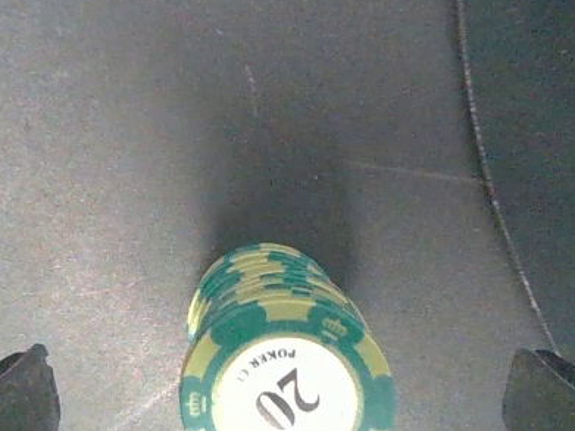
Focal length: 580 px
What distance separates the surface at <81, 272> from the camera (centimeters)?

The camera is 15.5cm from the surface at <81, 272>.

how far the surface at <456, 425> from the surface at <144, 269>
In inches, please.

It's about 3.9in.

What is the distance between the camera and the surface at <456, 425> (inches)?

I'd estimate 6.6in.

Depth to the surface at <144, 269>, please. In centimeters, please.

It's 15.5cm away.

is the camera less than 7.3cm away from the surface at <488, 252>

No.

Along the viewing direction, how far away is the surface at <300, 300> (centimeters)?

Depth: 10.6cm.

